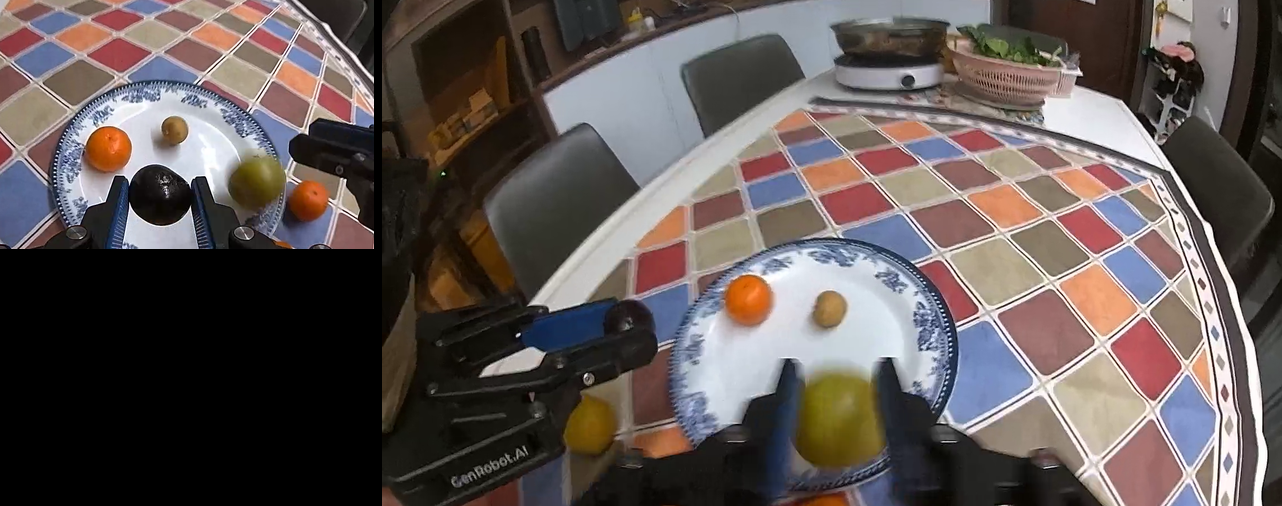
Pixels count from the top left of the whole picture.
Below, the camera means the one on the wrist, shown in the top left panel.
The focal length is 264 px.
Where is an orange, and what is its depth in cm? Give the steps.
Position in the image: (108, 148)
Opposite edges: (108, 126), (108, 173)
Size in pixels = 173 - 126 = 47 px
Actual size ≈ 4.1 cm
Depth = focal length · actual size / size in pixels = 264 · 4.1 / 47 = 23.0 cm
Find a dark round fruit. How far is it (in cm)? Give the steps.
Position in the image: (161, 199)
Opposite edges: (133, 177), (184, 215)
Size in pixels = √((184 - 133)² + (215 - 177)²) = 64 px
Actual size ≈ 2.8 cm
Depth = focal length · actual size / size in pixels = 264 · 2.8 / 64 = 11.5 cm
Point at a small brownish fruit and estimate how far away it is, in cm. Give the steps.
Position in the image: (174, 129)
Opposite edges: (173, 116), (177, 145)
Size in pixels = √((177 - 173)² + (145 - 116)²) = 29 px
Actual size ≈ 2.8 cm
Depth = focal length · actual size / size in pixels = 264 · 2.8 / 29 = 25.5 cm
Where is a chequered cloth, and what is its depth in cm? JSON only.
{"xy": [120, 53], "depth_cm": 36.1}
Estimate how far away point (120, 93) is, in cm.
29.0
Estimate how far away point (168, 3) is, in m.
0.492
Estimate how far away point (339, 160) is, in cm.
11.3
